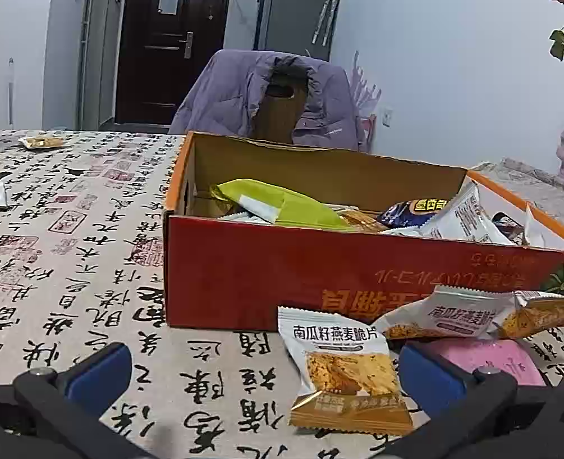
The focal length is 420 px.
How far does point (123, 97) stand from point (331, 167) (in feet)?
15.109

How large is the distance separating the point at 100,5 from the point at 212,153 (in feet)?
12.961

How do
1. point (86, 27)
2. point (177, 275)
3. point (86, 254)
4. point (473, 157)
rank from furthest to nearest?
point (86, 27), point (473, 157), point (86, 254), point (177, 275)

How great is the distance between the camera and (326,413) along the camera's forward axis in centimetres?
17.6

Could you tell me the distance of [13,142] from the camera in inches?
22.69

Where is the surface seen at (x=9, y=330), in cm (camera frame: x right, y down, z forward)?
(-15.5, 5.7, 19.8)

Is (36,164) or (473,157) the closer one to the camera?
(36,164)

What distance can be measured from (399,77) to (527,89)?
934 mm

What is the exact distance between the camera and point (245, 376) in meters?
0.208

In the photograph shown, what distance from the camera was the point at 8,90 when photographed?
2.242m

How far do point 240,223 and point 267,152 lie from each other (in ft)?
0.756

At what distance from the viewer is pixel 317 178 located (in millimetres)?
448

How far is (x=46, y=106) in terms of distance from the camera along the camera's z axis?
2444 millimetres

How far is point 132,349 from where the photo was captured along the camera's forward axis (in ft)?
0.689

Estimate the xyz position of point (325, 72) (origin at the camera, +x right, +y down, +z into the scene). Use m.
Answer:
(0.141, -0.497, 1.265)

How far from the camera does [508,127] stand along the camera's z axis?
3.805 feet

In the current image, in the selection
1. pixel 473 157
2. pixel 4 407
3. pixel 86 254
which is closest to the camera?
pixel 4 407

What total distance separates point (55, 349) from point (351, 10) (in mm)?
2921

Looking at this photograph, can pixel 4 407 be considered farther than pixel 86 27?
No

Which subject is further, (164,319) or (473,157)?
(473,157)

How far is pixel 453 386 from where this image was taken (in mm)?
103

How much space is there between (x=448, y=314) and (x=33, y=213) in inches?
13.93

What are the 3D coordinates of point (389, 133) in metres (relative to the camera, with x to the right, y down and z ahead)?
(0.537, -0.478, 2.021)
